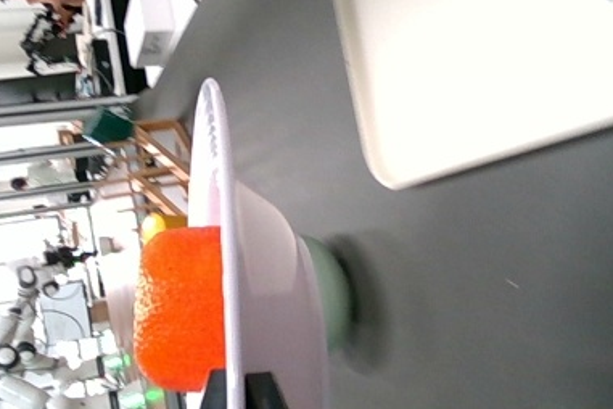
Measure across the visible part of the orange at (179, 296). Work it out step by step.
Actual size ~ 5.8 cm
Endpoints: (179, 227), (179, 392)
Size in pixels = 392 - 227 = 165 px
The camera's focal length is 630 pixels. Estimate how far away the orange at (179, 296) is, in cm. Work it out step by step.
Depth = focal length * actual size / size in pixels = 630 * 5.8 / 165 = 22.1 cm
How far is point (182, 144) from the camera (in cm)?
113.9
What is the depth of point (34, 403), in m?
2.397
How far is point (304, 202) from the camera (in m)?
0.641
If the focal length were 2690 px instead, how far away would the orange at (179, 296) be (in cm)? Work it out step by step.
Depth = focal length * actual size / size in pixels = 2690 * 5.8 / 165 = 94.6 cm
